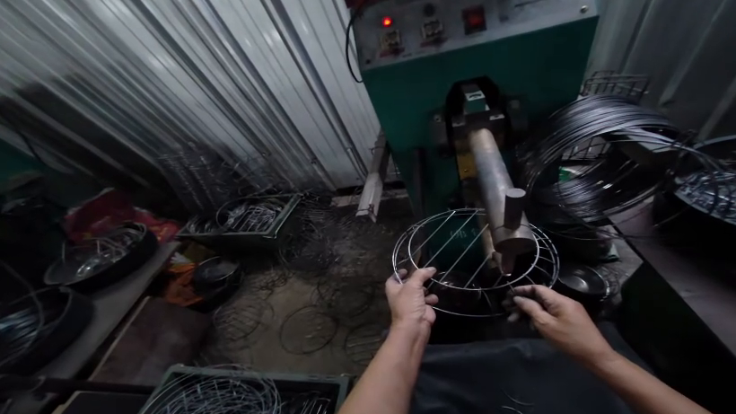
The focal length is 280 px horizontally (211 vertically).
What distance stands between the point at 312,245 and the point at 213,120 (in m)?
0.851

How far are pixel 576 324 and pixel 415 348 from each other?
0.181 metres

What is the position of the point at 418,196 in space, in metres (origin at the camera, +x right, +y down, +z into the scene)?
(0.122, -0.033, 0.684)

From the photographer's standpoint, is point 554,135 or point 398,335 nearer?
point 398,335

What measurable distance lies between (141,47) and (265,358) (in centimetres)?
159.6

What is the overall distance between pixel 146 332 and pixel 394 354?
1.227 m

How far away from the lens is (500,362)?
432 millimetres

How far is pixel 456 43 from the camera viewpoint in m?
0.460

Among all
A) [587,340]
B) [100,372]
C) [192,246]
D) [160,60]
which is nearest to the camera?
[587,340]

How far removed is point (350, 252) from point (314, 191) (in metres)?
0.485

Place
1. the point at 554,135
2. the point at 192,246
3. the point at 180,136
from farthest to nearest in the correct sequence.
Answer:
the point at 192,246 > the point at 180,136 > the point at 554,135

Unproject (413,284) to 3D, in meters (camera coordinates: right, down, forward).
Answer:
(0.061, 0.139, 0.367)

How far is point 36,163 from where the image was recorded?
1347mm

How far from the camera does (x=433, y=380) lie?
42.7 cm

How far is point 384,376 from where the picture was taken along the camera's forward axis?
11.51 inches

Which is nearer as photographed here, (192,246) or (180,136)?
(180,136)

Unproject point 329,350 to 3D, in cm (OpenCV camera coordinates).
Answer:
(-14.6, 72.1, 103.2)

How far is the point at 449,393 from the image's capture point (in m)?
0.409

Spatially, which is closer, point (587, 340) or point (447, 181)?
point (587, 340)

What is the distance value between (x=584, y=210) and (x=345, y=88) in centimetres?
99.5

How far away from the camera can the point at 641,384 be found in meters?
0.228

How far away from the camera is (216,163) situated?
1426 millimetres

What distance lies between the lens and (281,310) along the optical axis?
1.300 m
